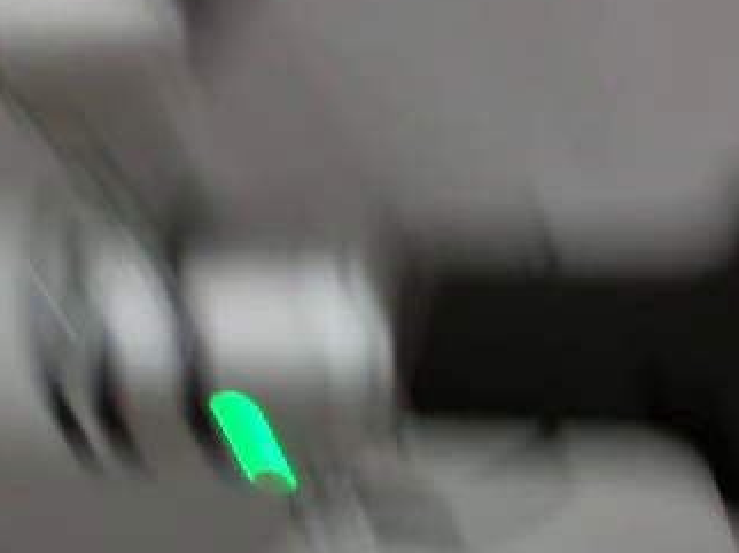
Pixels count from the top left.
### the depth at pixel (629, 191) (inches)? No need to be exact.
30

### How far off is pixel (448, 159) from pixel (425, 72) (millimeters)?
73

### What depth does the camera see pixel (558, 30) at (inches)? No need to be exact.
27

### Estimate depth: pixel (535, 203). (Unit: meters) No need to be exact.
0.82

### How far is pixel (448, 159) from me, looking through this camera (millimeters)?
859

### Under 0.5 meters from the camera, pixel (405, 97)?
no

